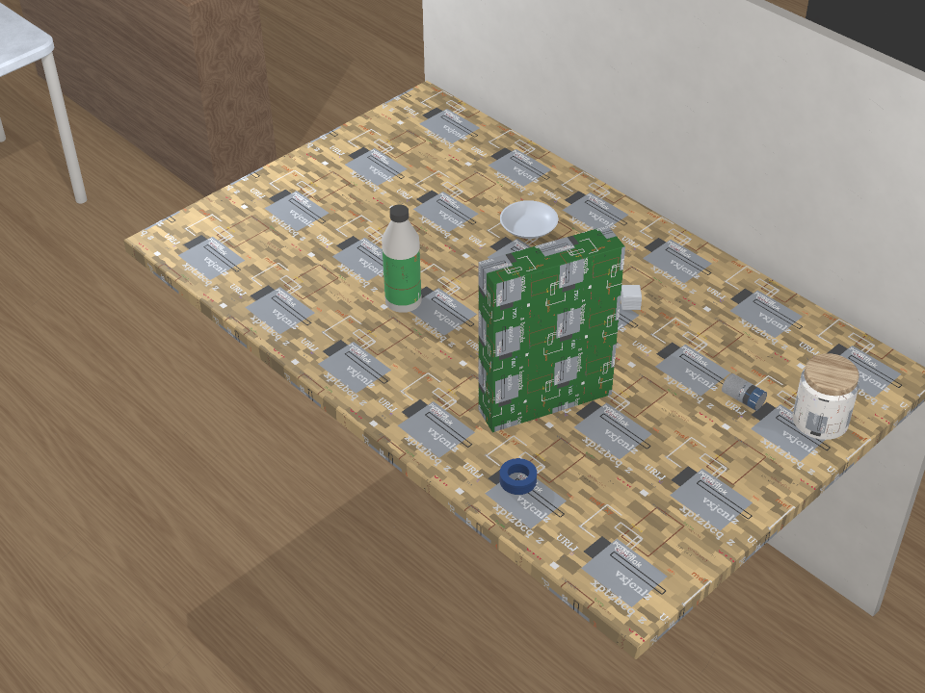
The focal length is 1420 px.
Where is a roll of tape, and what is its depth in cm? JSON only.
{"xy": [517, 484], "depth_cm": 204.5}
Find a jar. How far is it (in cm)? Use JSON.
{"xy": [826, 397], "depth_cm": 206.8}
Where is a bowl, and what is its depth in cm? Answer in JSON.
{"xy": [529, 218], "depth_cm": 251.7}
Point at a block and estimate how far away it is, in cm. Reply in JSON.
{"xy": [631, 297], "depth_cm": 232.6}
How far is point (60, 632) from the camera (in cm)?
264.0
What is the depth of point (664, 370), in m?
2.242
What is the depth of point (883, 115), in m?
2.068
